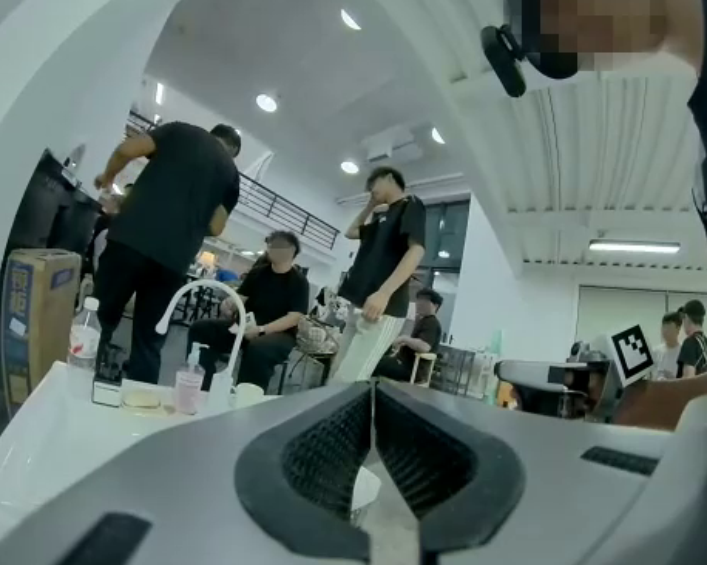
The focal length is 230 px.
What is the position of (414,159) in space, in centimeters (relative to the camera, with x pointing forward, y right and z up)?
(523.7, 150.9, 306.8)

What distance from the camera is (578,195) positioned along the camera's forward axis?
1.75m

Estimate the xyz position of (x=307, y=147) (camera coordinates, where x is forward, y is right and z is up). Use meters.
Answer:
(5.990, -1.345, 3.837)

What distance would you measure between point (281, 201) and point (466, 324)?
571.4 centimetres

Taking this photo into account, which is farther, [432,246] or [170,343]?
[432,246]

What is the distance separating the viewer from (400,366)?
6.319 feet

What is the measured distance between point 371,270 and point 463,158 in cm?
137.0

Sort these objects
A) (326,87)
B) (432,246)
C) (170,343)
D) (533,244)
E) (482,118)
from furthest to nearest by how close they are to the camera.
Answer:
(432,246)
(326,87)
(533,244)
(170,343)
(482,118)

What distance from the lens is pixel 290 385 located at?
214.5 centimetres

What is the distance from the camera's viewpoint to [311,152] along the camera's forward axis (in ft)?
20.07

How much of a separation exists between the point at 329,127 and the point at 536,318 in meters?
6.24

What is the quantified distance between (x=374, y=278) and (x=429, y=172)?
211.68 inches

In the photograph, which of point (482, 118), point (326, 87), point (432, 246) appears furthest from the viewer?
point (432, 246)

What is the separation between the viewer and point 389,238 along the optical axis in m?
1.23

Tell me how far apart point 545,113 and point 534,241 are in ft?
7.86

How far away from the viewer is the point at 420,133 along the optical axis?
457.1 cm

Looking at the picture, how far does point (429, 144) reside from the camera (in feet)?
15.58

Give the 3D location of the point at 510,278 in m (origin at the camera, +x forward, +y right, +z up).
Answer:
(3.906, 2.973, 0.032)

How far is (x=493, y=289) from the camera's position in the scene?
160.76 inches

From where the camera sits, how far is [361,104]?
4286 millimetres

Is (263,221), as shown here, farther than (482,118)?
Yes

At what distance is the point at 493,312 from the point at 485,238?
158.9 centimetres
